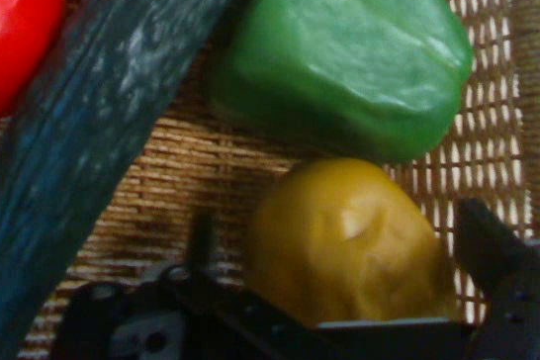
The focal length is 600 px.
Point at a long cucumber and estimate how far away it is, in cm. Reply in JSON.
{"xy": [96, 128], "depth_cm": 16.4}
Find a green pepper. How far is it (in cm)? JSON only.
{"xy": [342, 39], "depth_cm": 17.8}
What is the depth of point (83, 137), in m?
0.164
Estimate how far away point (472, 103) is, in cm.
21.9
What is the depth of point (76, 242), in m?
0.176
